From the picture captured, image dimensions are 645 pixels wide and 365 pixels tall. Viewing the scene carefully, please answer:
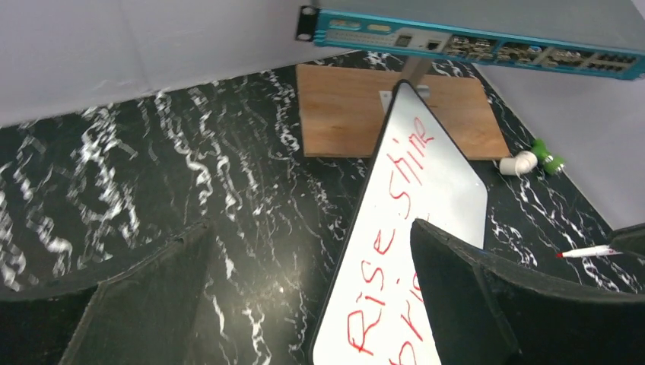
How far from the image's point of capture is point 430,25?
1.121ft

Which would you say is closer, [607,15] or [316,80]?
[607,15]

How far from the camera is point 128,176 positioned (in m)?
0.524

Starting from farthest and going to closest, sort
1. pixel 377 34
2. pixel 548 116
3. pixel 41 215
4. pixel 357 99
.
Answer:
pixel 548 116 > pixel 357 99 > pixel 41 215 > pixel 377 34

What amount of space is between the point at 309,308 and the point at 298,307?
17mm

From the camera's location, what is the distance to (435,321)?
0.388 feet

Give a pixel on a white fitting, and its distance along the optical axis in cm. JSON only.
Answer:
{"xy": [521, 162], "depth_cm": 64.8}

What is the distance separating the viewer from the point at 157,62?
559 mm

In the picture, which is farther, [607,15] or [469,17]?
[607,15]

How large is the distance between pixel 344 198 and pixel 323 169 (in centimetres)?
6.6

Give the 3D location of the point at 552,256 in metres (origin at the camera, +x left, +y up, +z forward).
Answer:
(-0.440, -0.132, 0.606)

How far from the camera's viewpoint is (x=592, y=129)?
2.250 feet

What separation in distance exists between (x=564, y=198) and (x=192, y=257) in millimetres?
789

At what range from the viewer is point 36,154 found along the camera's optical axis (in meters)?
0.512

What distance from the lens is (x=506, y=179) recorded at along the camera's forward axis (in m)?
0.670

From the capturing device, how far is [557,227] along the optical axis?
63.9 cm

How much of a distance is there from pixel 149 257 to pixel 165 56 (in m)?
0.562

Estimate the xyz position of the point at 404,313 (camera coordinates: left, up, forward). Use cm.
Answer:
(-10.2, -14.9, 38.1)
